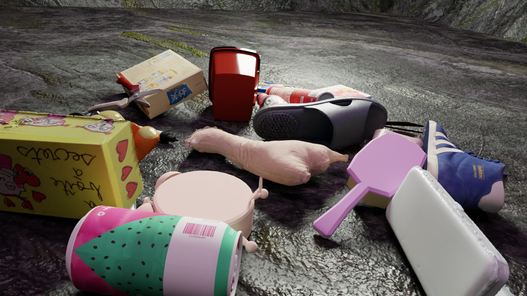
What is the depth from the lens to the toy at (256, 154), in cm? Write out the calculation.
Opposite edges: (190, 136), (345, 162)
True size across the view ~ 28.0 cm
Size in the image = sqrt((345 - 190)**2 + (162 - 136)**2) = 157 px
Focal length ~ 380 px
Distance from the camera = focal length * true size / size in the image = 380 * 28.0 / 157 = 67.8 cm
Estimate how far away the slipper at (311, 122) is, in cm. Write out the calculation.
Opposite edges: (255, 131), (387, 118)
True size across the view ~ 25.7 cm
Size in the image = sqrt((387 - 255)**2 + (131 - 118)**2) = 133 px
Distance from the camera = focal length * true size / size in the image = 380 * 25.7 / 133 = 73.4 cm
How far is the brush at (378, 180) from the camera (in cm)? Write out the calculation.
Opposite edges: (409, 140), (322, 236)
True size across the view ~ 19.6 cm
Size in the image = sqrt((409 - 322)**2 + (236 - 140)**2) = 130 px
Distance from the camera = focal length * true size / size in the image = 380 * 19.6 / 130 = 57.3 cm
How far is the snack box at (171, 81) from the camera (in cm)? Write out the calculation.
Opposite edges: (139, 106), (203, 72)
True size across the view ~ 17.3 cm
Size in the image = sqrt((203 - 139)**2 + (106 - 72)**2) = 72 px
Distance from the camera = focal length * true size / size in the image = 380 * 17.3 / 72 = 91.3 cm
